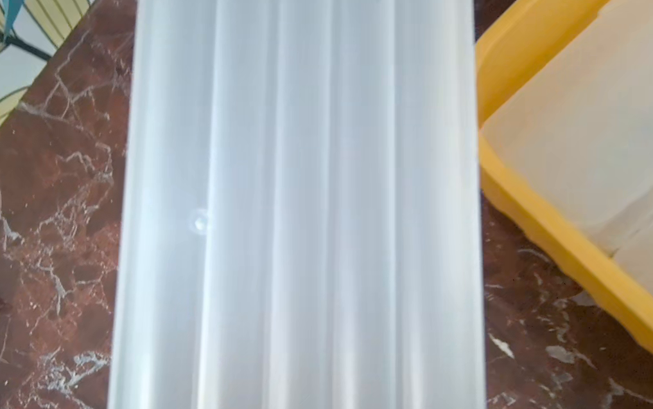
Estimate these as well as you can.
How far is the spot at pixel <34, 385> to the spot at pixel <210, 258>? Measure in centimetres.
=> 31.8
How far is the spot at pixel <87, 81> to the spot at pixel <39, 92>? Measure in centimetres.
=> 6.0
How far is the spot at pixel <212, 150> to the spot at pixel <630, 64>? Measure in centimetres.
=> 22.7
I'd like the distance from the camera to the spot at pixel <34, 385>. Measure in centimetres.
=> 29.8
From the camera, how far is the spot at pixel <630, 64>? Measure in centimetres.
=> 23.1
